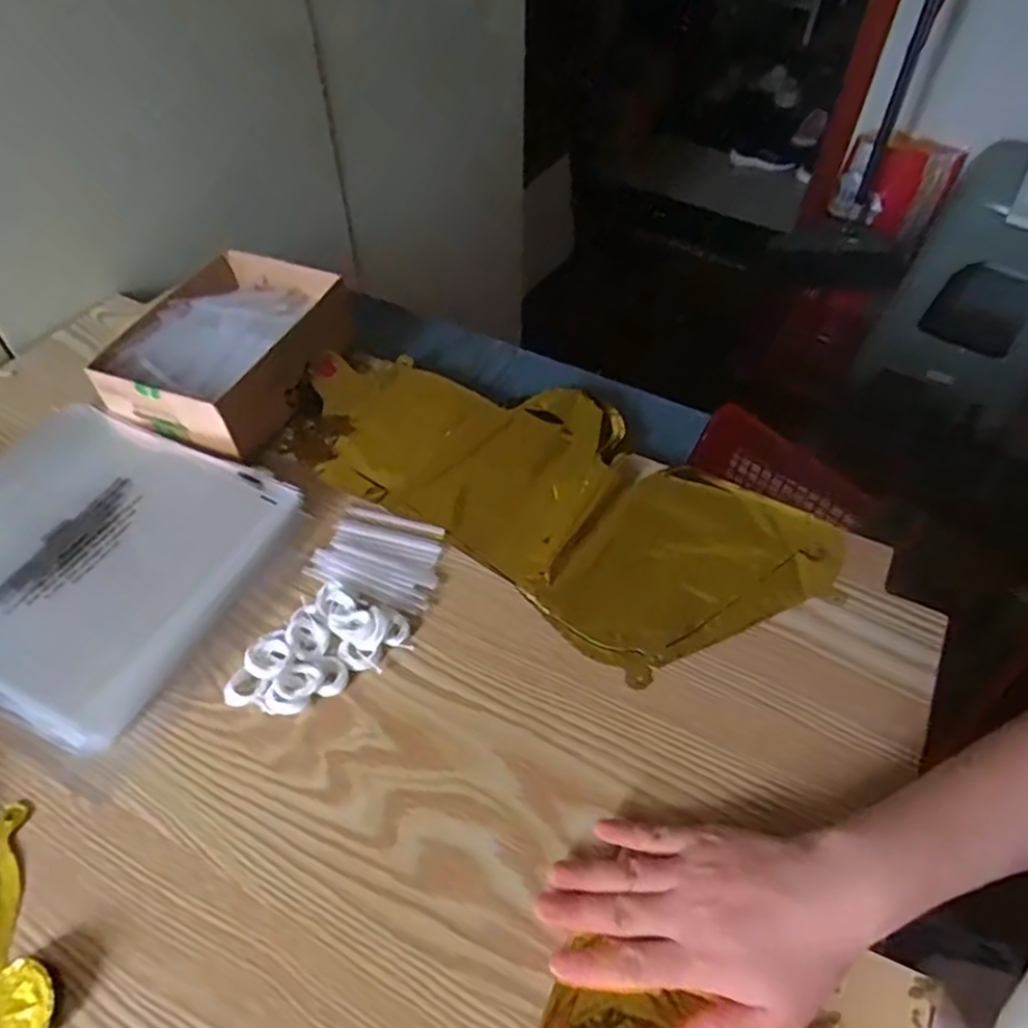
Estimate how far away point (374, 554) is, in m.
0.511
